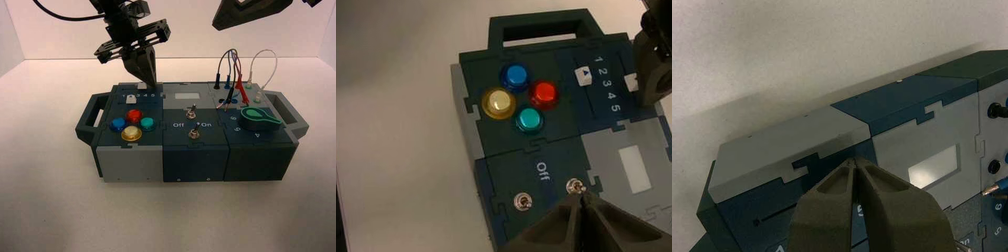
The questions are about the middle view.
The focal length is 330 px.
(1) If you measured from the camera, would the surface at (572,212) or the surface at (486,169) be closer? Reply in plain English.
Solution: The nearer one is the surface at (572,212).
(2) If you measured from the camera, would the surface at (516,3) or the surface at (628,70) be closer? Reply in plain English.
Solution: The nearer one is the surface at (628,70).
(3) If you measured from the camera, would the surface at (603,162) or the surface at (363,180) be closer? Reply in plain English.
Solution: The nearer one is the surface at (603,162).
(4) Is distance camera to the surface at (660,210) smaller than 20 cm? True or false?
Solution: False.
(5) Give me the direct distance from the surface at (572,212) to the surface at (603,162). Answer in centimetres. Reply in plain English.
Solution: approx 23.2 cm
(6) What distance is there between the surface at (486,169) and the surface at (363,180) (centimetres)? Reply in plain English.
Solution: Just about 15.0 cm.
